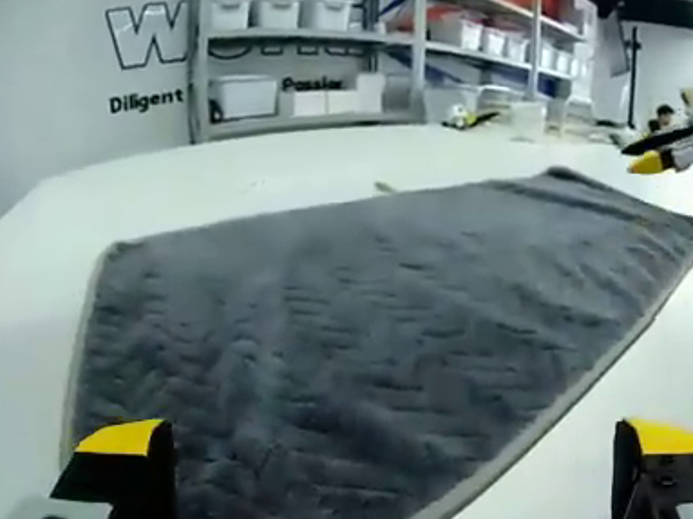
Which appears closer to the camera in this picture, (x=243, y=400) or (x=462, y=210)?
(x=243, y=400)

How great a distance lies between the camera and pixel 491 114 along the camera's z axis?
129.3cm

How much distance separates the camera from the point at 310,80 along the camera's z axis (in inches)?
109.79

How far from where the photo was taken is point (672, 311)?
0.729 ft

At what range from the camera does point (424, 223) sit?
14.98 inches

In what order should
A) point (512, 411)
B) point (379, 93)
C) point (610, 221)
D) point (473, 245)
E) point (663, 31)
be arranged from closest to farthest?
point (512, 411), point (473, 245), point (610, 221), point (379, 93), point (663, 31)

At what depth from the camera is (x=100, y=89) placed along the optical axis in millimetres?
2001

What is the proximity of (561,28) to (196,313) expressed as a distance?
15.182 ft

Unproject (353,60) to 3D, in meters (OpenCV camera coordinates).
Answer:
(0.024, -1.650, 2.886)

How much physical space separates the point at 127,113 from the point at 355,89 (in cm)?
164.6

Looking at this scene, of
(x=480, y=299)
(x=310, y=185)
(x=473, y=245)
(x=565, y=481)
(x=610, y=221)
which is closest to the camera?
(x=565, y=481)

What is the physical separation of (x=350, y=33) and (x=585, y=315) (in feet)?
8.115

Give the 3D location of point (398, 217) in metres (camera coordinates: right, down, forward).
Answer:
(0.055, -0.044, 0.398)

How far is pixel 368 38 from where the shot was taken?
2.274 m

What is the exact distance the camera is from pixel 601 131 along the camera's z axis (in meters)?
1.401

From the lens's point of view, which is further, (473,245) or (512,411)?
(473,245)

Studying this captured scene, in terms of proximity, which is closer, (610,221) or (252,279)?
(252,279)

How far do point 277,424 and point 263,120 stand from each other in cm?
232.9

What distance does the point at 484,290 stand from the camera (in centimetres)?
26.1

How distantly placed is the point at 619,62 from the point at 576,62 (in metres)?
2.602

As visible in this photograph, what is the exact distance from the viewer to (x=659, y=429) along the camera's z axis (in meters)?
0.074

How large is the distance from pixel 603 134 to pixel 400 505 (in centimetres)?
184.5

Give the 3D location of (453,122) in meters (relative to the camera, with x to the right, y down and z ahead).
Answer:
(0.387, -0.512, 1.318)
